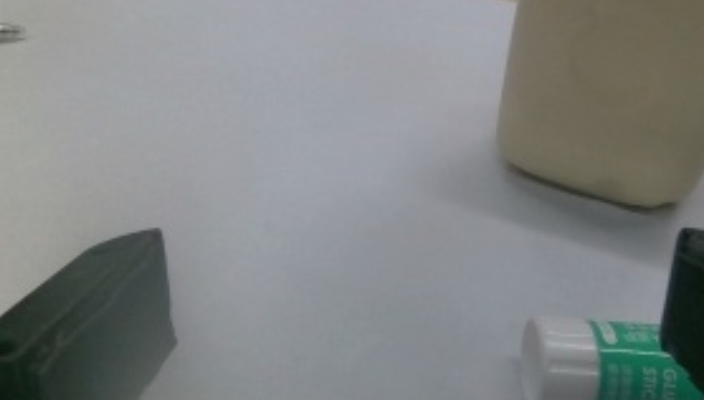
* **shallower of the cream cup at (644,51) and the green-and-white glue stick at (596,373):** green-and-white glue stick
* **camera range to the spot at (517,206) (millimetres):** 222
* **depth order the spot at (320,158) vs the spot at (330,244) - farther:** spot at (320,158)
* **front-most of the spot at (29,203), the spot at (636,92):** spot at (636,92)
* **depth reading for the spot at (269,100) (millimetres):** 293
* **true distance the green-and-white glue stick at (596,373) to the cream cup at (644,51) (millimetres):** 112
* **the spot at (679,315) depth from viewpoint (millimetres):** 86
